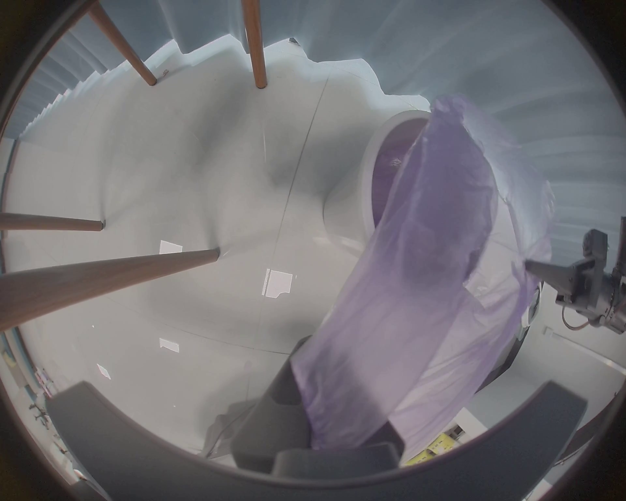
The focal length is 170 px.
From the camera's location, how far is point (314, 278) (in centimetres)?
38.6

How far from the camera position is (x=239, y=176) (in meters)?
0.32

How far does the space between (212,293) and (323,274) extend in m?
0.26

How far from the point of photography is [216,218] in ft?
1.07

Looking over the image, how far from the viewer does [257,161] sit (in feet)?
1.06

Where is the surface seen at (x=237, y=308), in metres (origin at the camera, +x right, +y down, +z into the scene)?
(-0.173, 0.133, 0.361)

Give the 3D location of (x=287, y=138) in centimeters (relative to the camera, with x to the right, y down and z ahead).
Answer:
(-5.5, -24.7, 32.7)

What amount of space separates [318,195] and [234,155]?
7.96 inches

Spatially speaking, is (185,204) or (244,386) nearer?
(185,204)

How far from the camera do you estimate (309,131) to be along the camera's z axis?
0.33 metres

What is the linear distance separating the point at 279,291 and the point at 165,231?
0.978 ft

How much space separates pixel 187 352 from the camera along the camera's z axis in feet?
1.15

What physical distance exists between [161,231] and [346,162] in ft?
1.49

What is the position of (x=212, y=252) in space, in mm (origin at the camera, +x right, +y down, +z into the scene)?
(-201, 4, 308)

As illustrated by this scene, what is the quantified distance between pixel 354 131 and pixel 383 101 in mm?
158

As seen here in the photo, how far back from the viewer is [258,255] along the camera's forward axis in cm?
35.5

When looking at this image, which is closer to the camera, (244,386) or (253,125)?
(253,125)

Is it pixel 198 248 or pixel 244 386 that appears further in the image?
pixel 244 386

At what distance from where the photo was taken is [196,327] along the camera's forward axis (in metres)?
0.35

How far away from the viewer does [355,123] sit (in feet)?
1.15

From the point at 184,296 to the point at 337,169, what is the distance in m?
0.47
